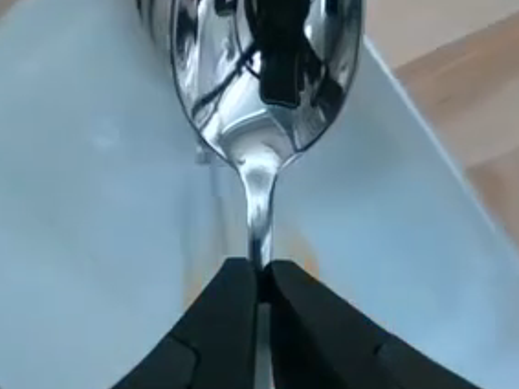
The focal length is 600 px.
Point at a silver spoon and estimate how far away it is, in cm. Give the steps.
Pixel: (265, 6)
Endpoints: (171, 57), (356, 57)
Size in the image = 356 - 171 = 185 px
Real size ≈ 3.5 cm
Distance from the camera = focal length * real size / size in the image = 600 * 3.5 / 185 = 11.4 cm
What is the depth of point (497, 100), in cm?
22.9
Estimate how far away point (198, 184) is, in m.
0.237
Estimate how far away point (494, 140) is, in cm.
23.3
